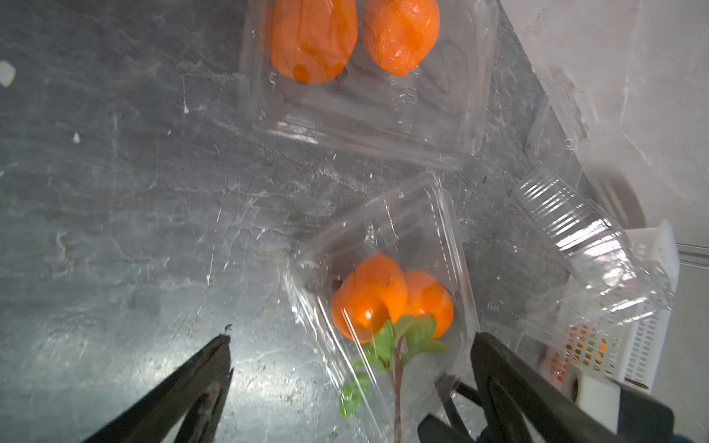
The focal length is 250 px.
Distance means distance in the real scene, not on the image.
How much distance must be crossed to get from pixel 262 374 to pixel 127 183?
0.156 m

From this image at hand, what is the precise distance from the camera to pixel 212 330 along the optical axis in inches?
6.81

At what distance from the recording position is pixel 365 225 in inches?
9.01

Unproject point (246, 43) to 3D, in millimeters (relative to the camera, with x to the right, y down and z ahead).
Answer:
(-71, -105, 165)

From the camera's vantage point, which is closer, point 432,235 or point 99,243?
point 99,243

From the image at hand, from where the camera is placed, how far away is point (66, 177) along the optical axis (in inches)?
5.11

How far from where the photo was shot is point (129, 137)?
0.141 meters

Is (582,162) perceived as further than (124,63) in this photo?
Yes

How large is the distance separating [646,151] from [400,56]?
19.55 inches

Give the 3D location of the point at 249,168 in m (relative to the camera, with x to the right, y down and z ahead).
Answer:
(-0.073, -0.029, 0.174)

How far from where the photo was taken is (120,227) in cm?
14.3

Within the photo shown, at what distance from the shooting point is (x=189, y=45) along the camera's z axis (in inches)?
5.89

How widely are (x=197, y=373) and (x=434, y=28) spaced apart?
0.229 m

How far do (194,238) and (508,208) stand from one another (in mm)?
375

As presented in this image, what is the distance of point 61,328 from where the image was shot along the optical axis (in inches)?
5.32

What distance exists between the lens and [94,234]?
13.8 centimetres

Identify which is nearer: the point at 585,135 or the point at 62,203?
the point at 62,203
